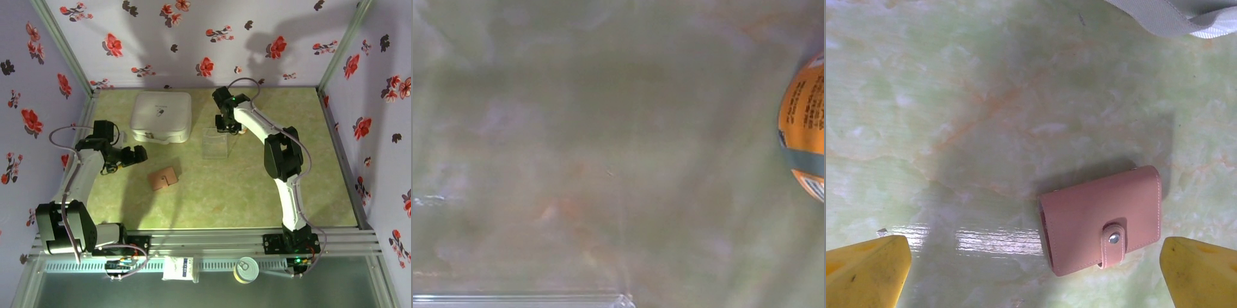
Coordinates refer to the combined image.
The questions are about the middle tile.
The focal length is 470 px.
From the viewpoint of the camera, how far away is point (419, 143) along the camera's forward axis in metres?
0.149

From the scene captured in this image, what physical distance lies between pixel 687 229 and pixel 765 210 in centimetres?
2.6

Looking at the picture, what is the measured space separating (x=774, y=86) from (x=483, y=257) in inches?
4.26

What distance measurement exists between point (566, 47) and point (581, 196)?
0.154 feet

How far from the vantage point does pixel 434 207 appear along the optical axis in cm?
15.1

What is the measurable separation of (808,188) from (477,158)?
0.339 ft

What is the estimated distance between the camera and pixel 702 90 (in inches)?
5.79

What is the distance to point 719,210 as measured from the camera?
150mm

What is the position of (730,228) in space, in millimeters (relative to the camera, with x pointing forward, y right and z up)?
(150, 36, -24)

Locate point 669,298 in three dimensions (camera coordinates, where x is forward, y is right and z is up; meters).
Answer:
(0.152, 0.017, -0.048)

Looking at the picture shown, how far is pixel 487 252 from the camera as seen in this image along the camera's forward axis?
0.497 feet

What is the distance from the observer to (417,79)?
0.484ft

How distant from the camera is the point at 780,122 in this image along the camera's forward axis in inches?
5.62

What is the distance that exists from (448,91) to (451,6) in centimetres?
2.6

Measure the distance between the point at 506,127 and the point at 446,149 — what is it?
2.1cm

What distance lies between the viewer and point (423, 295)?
153 millimetres

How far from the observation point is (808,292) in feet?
0.497

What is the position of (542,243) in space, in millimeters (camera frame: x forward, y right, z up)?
(151, -25, -30)
